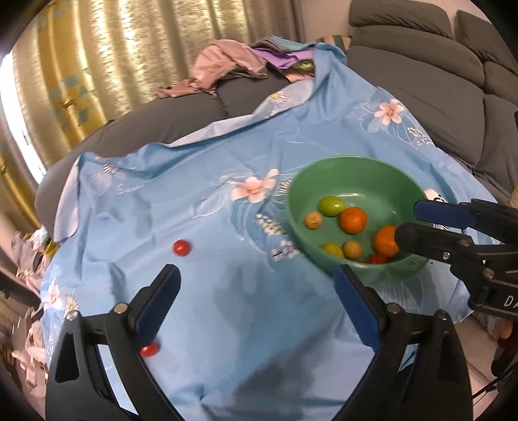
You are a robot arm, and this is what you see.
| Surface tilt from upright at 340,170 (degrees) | 21 |
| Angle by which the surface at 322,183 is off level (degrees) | 69 |
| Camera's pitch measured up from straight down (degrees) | 45 |
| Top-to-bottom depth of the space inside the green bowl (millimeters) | 74 |
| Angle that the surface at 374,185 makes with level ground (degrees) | 73 |
